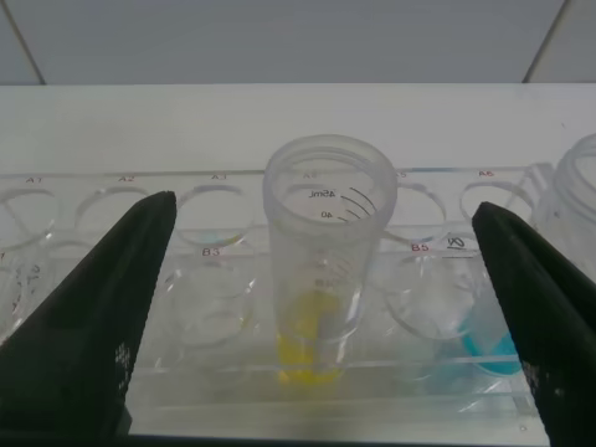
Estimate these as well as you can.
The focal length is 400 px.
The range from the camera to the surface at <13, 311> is 20.6 centimeters.
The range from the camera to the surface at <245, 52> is 31.1 centimeters.
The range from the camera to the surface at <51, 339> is 7.0 centimeters.
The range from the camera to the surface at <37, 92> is 31.5 centimeters.
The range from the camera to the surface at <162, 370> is 18.0 centimeters.
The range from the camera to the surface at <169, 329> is 18.2 centimeters.
